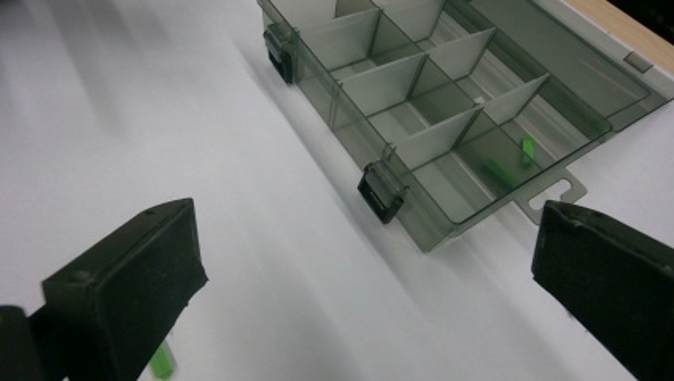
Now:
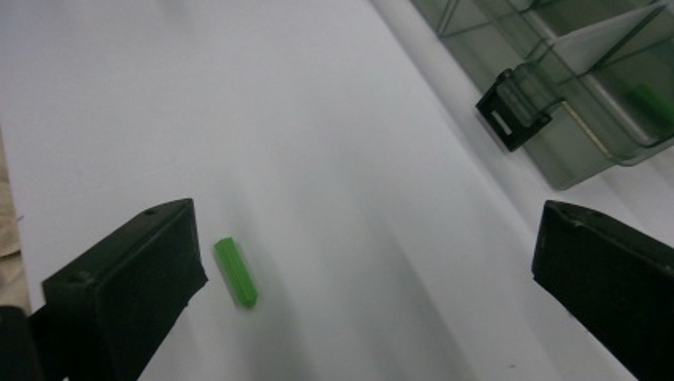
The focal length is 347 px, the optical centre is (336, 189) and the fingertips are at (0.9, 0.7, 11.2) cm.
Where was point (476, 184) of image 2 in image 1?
[359, 253]
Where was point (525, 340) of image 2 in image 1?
out of view
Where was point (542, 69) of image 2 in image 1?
[390, 165]
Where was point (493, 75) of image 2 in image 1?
[362, 166]
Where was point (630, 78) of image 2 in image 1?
[483, 153]
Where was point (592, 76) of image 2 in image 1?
[454, 154]
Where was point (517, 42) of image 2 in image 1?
[373, 142]
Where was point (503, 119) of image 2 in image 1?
[377, 198]
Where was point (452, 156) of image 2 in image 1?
[339, 231]
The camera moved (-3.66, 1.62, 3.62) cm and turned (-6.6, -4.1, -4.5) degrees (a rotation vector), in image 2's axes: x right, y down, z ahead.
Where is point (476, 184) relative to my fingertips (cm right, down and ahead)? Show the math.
In image 1: (359, 253)
Lens distortion: small
With the camera's turn undone = (359, 253) rotated by (6.6, 4.1, 4.5) degrees = (380, 215)
Shift in x = 380 - 476 = -96 px
Pixels from centre = 380 - 336 = 44 px
Depth = (focal length * move right - pixels from centre * move ahead) / shift = (347 * (-3.66) - 44 * 3.62) / (-96) = (-1270.02 - 159.28) / (-96) = -1429.3 / (-96) = 14.9 cm
Right of the camera = (x - centre x) * depth / focal length = (476 - 336) * 14.9 / 347 = 6.0 cm
Down from the camera = (y - centre y) * depth / focal length = (184 - 189) * 14.9 / 347 = -0.2 cm
From the fingertips = (right, down, depth) - fingertips = (6.0, -0.2, 14.9) - (0.9, 0.7, 11.2) = (5.1, -0.9, 3.7) cm
Between the fingers? no
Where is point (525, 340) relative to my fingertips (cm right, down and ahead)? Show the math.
In image 1: out of view, so can't triangulate
Depth by eye ≈ 12.6 cm
Right of the camera = (x - centre x) * depth / focal length = (525 - 336) * 12.6 / 347 = 6.9 cm
Down from the camera = (y - centre y) * depth / focal length = (340 - 189) * 12.6 / 347 = 5.5 cm
From the fingertips = (right, down, depth) - fingertips = (6.9, 5.5, 12.6) - (0.9, 0.7, 11.2) = (6.0, 4.8, 1.4) cm
Between the fingers? no
